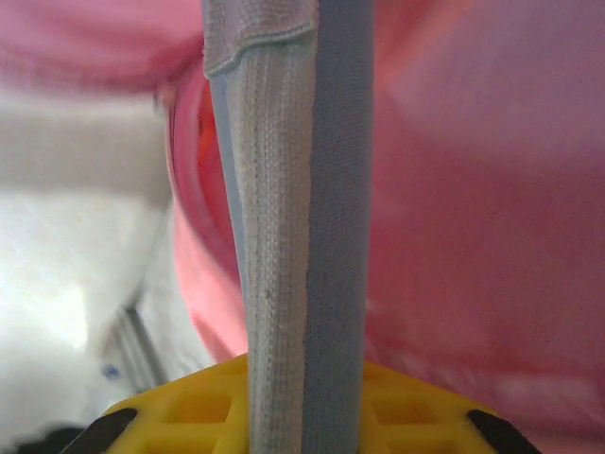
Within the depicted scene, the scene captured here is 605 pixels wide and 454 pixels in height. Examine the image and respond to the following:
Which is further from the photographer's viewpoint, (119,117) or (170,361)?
(119,117)

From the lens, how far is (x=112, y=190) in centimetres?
60.6

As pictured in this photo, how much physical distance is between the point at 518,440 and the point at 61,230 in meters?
0.67

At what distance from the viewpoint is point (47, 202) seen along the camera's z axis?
0.56m

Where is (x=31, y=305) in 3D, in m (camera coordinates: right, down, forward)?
(-0.434, 0.120, 0.590)

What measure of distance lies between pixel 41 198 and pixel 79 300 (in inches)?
7.28

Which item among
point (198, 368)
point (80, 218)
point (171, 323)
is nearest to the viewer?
point (198, 368)

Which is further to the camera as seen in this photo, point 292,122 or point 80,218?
point 80,218

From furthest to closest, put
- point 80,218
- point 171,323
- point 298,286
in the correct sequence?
1. point 80,218
2. point 171,323
3. point 298,286

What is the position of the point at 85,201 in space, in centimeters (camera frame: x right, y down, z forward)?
(-34.5, -4.5, 58.8)

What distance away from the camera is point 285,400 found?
5.7 cm

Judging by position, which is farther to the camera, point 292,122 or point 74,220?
point 74,220

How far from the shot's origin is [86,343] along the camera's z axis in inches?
26.00

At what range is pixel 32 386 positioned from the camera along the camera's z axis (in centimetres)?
63.1

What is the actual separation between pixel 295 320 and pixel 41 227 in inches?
25.42

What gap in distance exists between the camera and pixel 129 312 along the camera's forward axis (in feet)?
2.17

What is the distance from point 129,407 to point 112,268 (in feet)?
2.15

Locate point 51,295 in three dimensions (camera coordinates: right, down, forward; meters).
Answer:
(-0.410, 0.107, 0.602)

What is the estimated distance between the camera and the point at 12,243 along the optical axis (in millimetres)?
549

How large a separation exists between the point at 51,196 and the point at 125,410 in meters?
0.61

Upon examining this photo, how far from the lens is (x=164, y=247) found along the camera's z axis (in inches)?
22.92

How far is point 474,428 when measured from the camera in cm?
5.8

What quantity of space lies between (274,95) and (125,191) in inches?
24.95
